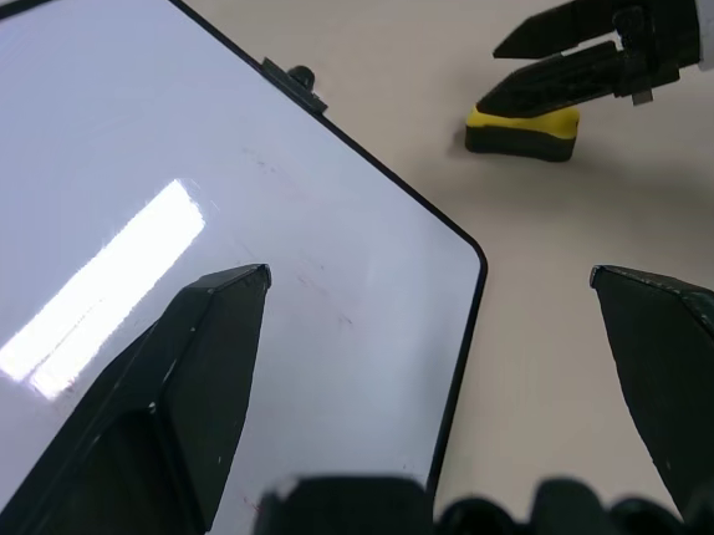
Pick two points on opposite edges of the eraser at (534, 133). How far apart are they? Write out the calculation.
Physical size ~ 6.9 cm
Endpoints: (465, 133), (576, 134)
Size in pixels = sqrt((576 - 465)**2 + (134 - 133)**2) = 111 px
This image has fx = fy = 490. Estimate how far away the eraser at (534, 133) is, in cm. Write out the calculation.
Distance = focal length * physical size / size in pixels = 490 * 6.9 / 111 = 30.5 cm
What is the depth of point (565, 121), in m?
0.304
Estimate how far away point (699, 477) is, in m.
0.069
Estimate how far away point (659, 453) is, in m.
0.079
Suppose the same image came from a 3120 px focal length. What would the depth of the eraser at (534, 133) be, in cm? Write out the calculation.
Distance = focal length * physical size / size in pixels = 3120 * 6.9 / 111 = 193.9 cm
